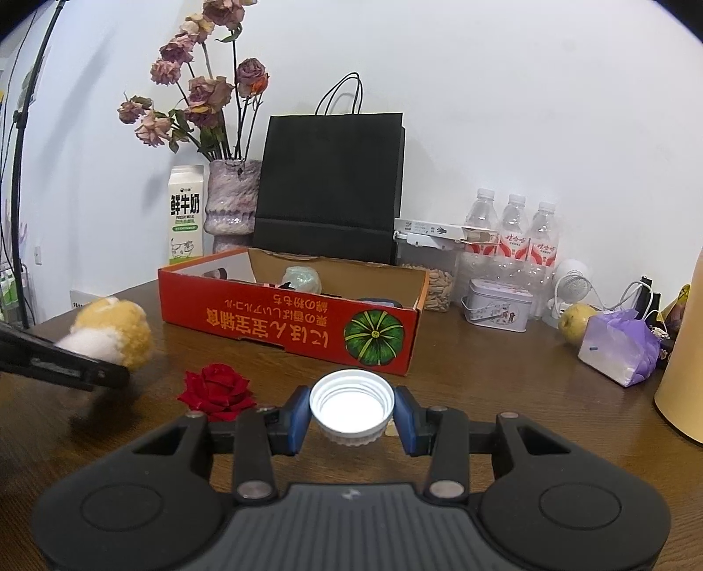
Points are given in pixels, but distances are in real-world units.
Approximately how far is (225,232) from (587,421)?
2.052ft

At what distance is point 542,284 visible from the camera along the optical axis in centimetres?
53.1

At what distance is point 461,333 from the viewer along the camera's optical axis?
45.3cm

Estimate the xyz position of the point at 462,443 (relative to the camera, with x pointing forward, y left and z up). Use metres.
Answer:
(0.074, -0.027, -0.032)

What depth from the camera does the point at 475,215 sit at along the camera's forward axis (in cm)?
55.7

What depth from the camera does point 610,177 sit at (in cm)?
46.3

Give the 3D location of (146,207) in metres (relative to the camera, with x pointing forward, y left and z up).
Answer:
(0.744, 0.576, 0.304)

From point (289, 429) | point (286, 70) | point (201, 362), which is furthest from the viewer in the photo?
point (286, 70)

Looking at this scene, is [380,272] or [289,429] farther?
[380,272]

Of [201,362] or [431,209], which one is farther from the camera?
[431,209]

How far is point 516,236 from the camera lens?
20.36 inches

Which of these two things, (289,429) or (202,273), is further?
(202,273)

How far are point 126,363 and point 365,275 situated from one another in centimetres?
38.8

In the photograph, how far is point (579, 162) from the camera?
0.477 metres

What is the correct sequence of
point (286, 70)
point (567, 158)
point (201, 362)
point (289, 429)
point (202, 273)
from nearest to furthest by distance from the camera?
1. point (289, 429)
2. point (201, 362)
3. point (202, 273)
4. point (567, 158)
5. point (286, 70)

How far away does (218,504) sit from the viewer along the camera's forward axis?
0.048 meters

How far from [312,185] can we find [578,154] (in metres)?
0.529

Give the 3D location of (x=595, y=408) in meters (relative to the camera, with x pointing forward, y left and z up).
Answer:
(0.269, -0.260, -0.099)

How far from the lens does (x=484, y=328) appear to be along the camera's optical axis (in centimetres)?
47.9

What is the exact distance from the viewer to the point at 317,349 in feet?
1.095

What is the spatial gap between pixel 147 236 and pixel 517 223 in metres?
0.915

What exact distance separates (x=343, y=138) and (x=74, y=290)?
1184 mm

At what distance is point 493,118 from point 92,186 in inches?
46.94
